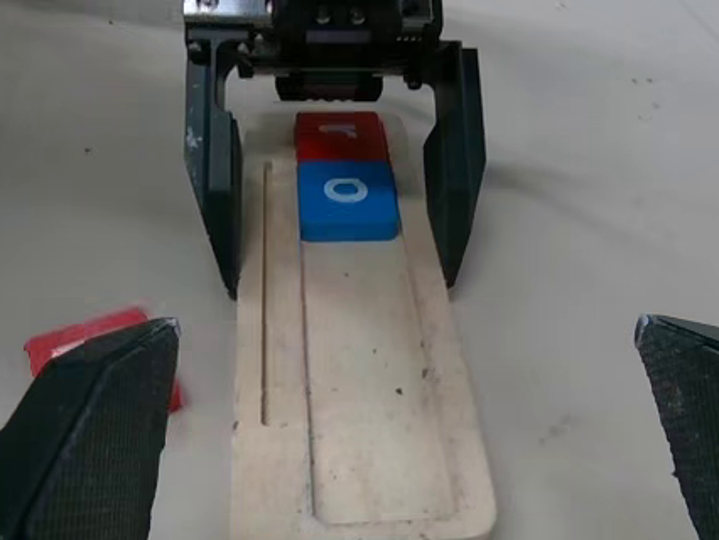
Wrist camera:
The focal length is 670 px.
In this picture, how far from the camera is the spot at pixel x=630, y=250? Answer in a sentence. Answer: The camera sees the spot at pixel x=630, y=250 at a depth of 22.8 cm.
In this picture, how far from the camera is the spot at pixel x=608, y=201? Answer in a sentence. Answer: The camera sees the spot at pixel x=608, y=201 at a depth of 24.5 cm.
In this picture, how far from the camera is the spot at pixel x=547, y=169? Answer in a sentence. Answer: The camera sees the spot at pixel x=547, y=169 at a depth of 25.4 cm.
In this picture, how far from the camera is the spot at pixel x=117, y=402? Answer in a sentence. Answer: The camera sees the spot at pixel x=117, y=402 at a depth of 7.5 cm.
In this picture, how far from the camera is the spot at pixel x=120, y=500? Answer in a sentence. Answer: The camera sees the spot at pixel x=120, y=500 at a depth of 7.5 cm.
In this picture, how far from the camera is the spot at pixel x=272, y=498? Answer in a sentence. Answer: The camera sees the spot at pixel x=272, y=498 at a depth of 15.1 cm.
